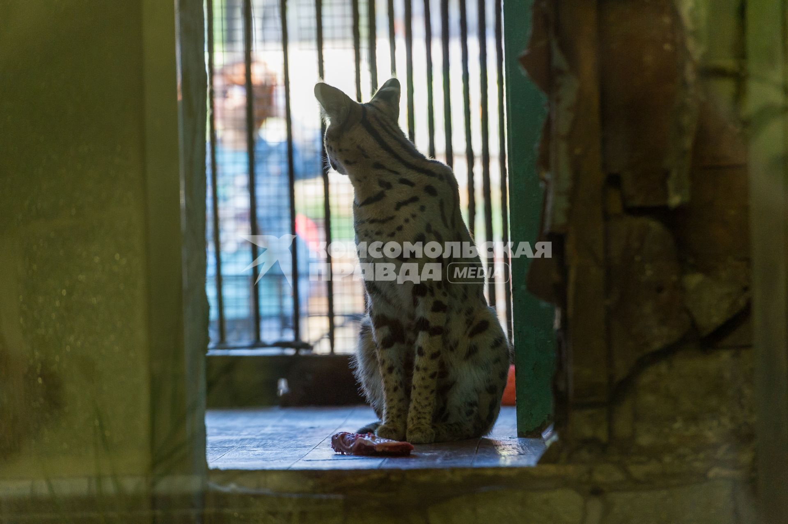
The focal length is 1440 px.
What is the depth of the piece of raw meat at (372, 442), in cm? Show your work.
Edge pixels: (331, 442), (413, 446)
Real span ≈ 34.2 cm
Span in pixels = sqrt((413 - 331)^2 + (446 - 442)^2) = 82 px
Depth = focal length * real span / span in pixels = 1440 * 34.2 / 82 = 600.6 cm
